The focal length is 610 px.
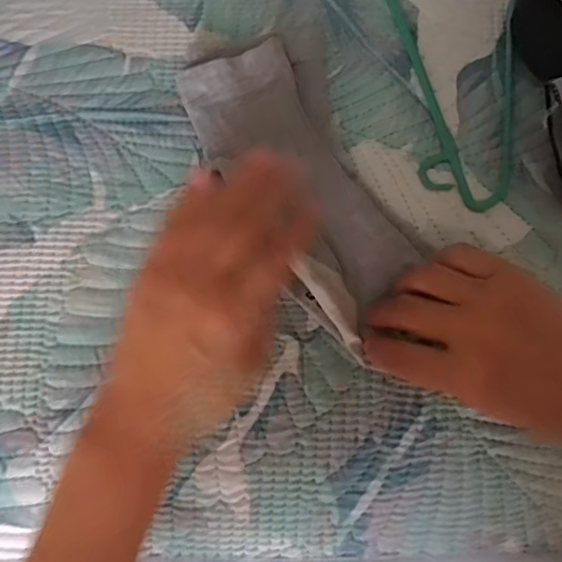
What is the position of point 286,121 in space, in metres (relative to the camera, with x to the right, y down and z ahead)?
(0.003, -0.102, 0.377)

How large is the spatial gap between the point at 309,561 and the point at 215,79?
303 millimetres

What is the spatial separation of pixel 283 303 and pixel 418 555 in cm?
16.4

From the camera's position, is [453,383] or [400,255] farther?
[400,255]

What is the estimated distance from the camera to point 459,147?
385 millimetres

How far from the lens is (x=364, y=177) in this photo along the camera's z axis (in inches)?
15.09

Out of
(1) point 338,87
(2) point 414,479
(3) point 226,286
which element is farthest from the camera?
(1) point 338,87

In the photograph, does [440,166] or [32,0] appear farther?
[32,0]

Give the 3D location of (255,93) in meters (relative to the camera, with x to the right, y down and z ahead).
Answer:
(-0.017, -0.122, 0.382)

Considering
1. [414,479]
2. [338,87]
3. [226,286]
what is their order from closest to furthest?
[226,286], [414,479], [338,87]

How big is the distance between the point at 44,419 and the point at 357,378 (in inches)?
7.39

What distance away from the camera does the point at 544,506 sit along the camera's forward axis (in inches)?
14.03

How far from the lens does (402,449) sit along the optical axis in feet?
1.178

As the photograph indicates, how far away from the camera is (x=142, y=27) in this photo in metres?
0.413

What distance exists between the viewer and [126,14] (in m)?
0.414

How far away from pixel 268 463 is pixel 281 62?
24.7cm

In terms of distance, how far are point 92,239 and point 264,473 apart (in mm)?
177

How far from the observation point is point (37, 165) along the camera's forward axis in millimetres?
399

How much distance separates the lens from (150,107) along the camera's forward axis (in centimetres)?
40.2

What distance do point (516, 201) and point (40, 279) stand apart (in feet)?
0.991

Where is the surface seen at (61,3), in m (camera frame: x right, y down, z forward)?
(-0.158, -0.201, 0.421)

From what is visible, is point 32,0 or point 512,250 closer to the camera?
point 512,250

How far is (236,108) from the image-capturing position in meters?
0.385
